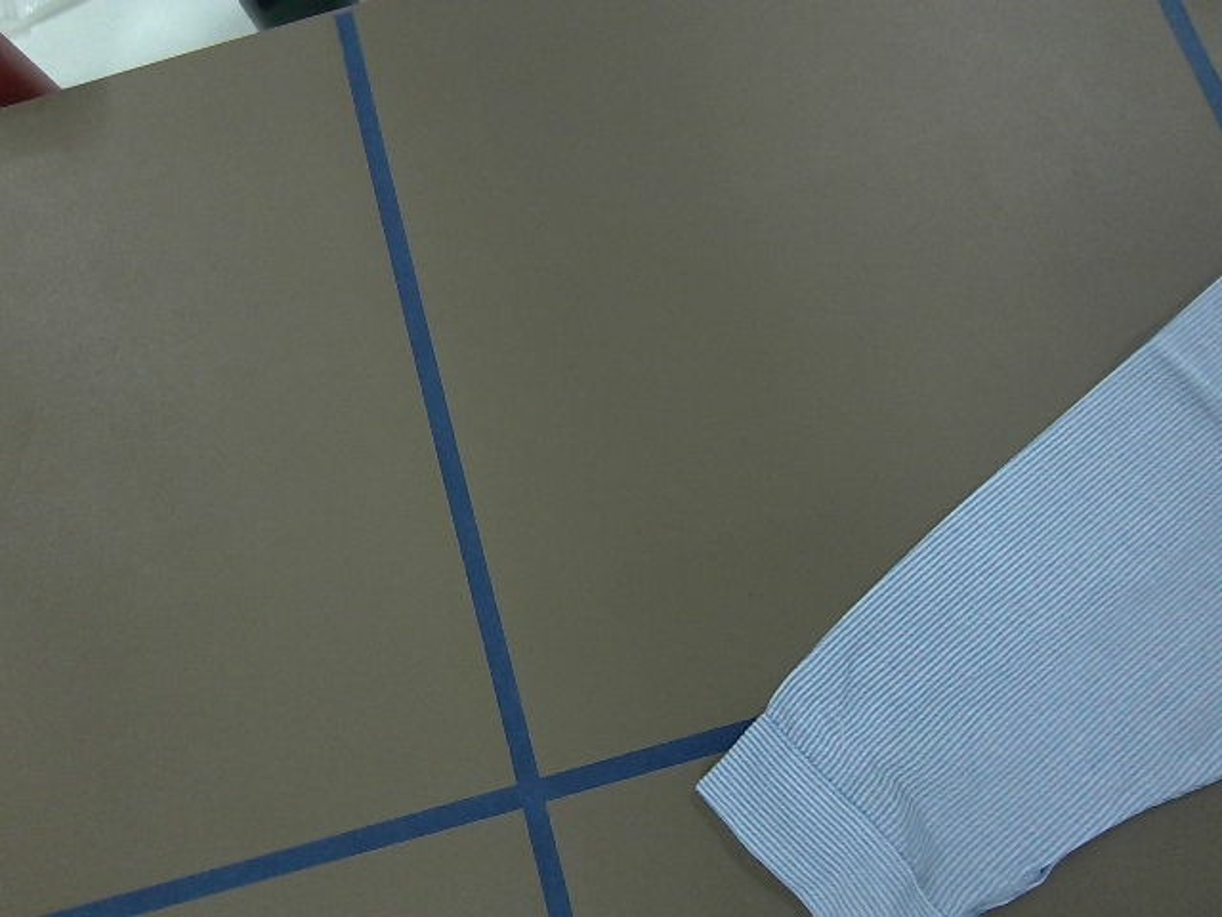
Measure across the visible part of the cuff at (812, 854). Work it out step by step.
True size ~ 4.2 cm
Edge pixels: (784, 882), (858, 810)
Size in pixels = sqrt((858 - 784)**2 + (882 - 810)**2) = 103 px
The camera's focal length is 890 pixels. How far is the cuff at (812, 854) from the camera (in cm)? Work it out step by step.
Depth = focal length * true size / size in pixels = 890 * 4.2 / 103 = 36.3 cm
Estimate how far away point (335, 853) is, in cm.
38.1
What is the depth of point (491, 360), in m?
0.42
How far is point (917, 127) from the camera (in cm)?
43.1
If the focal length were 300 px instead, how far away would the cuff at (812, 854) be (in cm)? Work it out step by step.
Depth = focal length * true size / size in pixels = 300 * 4.2 / 103 = 12.2 cm
